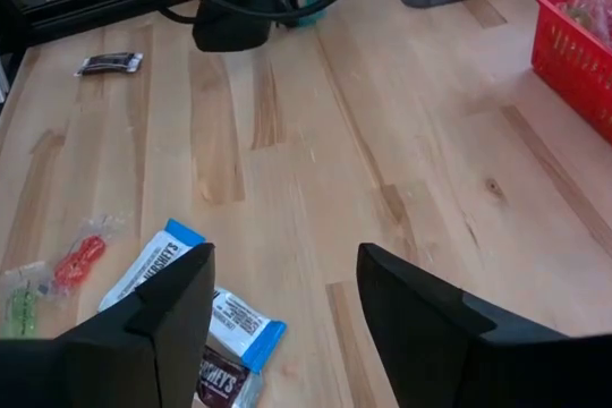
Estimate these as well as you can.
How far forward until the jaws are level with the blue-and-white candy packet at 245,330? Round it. 0.08 m
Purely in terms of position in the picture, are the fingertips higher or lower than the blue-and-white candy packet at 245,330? higher
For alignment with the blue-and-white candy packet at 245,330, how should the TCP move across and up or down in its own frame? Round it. left by 0.02 m, down by 0.09 m
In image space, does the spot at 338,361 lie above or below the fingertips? below
